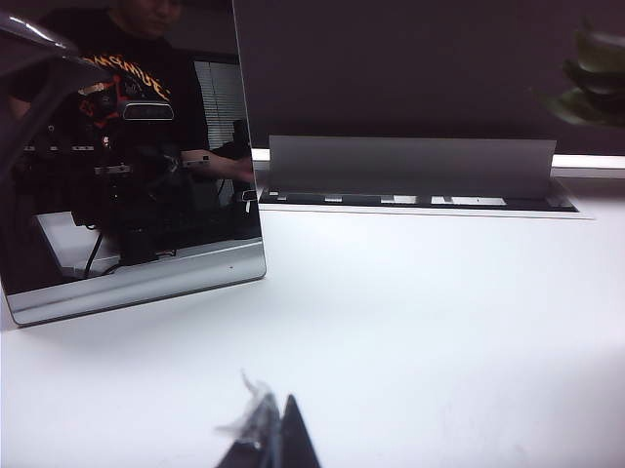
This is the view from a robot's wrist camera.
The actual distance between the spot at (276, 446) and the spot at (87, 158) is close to 29.3 cm.
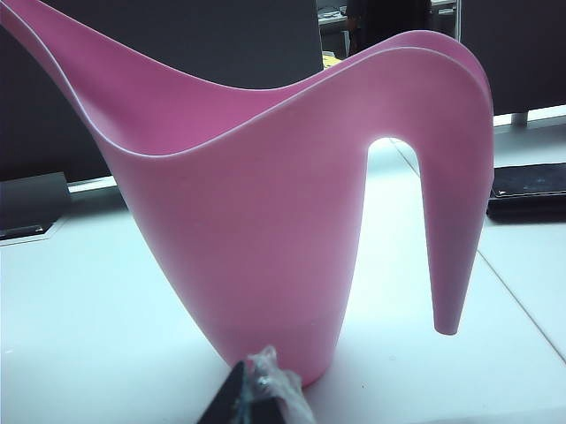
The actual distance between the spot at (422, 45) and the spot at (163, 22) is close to 48.1 cm.
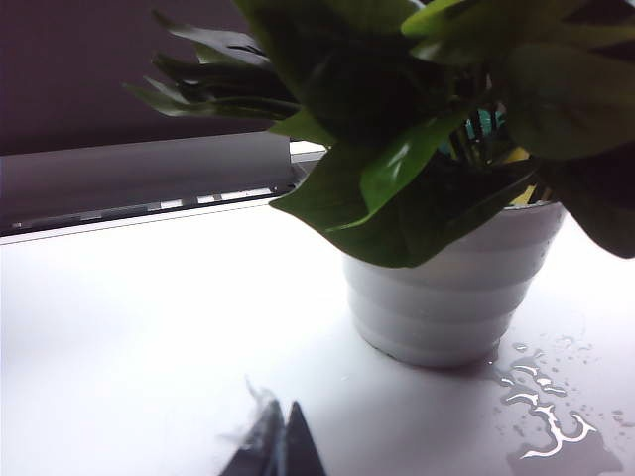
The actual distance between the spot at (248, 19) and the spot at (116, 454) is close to 23.6 cm.
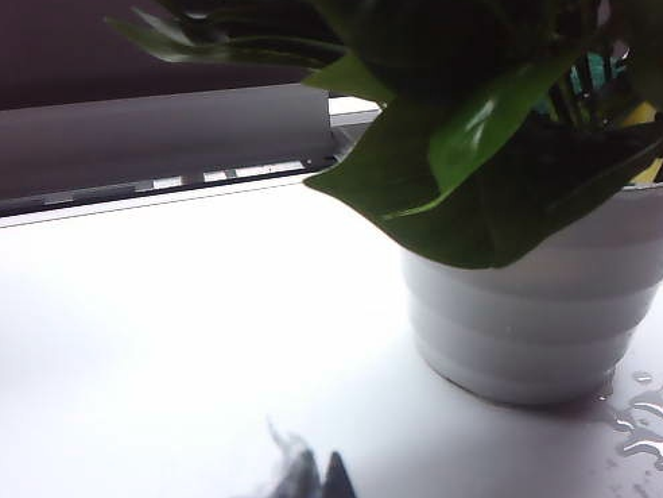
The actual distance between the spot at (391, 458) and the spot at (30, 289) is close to 26.3 cm.
